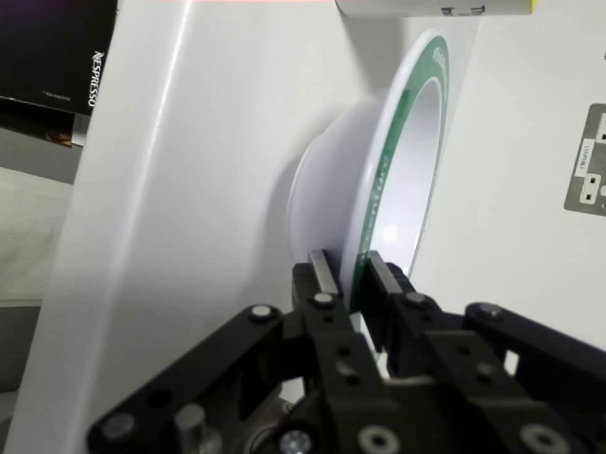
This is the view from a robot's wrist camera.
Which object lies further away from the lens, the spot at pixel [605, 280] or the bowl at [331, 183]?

spot at pixel [605, 280]

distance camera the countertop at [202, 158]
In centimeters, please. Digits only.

17.1

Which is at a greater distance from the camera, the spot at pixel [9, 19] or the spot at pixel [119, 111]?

spot at pixel [9, 19]

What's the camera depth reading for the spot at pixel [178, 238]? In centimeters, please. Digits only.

16.8

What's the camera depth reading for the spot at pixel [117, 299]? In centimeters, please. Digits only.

14.7

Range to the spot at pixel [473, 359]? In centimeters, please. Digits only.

9.7

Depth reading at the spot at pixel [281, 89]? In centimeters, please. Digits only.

21.2

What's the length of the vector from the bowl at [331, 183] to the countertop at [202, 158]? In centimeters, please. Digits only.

5.3

